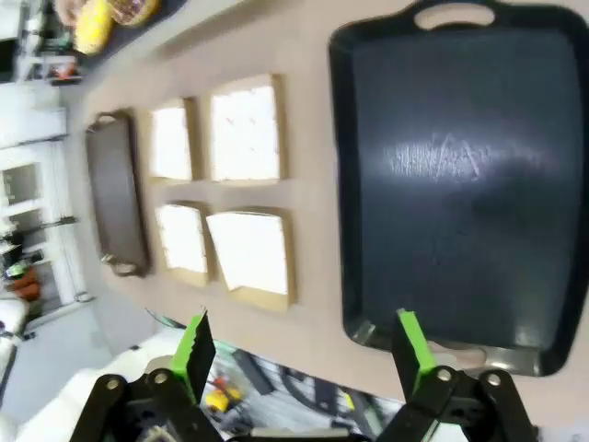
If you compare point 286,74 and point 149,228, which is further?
point 149,228

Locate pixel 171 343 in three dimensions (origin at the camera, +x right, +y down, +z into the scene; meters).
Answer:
(-0.357, 0.333, 0.883)

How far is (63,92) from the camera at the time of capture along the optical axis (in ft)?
9.59

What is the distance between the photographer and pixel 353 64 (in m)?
0.35

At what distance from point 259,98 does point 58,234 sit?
155.52 inches

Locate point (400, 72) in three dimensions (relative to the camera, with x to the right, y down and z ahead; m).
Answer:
(0.113, -0.168, 0.321)

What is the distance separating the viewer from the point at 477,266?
12.85 inches

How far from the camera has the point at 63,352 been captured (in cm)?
326.2

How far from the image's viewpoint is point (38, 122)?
285.6 centimetres

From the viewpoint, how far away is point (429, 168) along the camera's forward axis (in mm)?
332

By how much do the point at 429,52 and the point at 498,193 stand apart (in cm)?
16.4

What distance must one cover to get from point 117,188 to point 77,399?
551 millimetres

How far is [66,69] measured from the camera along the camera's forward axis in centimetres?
220.3

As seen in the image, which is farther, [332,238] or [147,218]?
[147,218]

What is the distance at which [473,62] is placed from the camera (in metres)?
0.28

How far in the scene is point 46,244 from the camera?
10.289ft

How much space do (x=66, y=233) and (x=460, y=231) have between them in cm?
419.7

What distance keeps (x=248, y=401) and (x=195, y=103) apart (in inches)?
32.05

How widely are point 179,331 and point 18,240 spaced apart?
11.086ft

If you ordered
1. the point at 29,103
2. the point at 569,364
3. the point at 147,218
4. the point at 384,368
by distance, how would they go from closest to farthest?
the point at 569,364 < the point at 384,368 < the point at 147,218 < the point at 29,103

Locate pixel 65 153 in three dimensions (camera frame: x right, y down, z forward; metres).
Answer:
(-2.639, -0.863, 3.147)

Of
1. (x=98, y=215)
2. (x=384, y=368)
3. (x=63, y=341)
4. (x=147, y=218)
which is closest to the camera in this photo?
(x=384, y=368)

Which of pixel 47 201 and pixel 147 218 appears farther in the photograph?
pixel 47 201
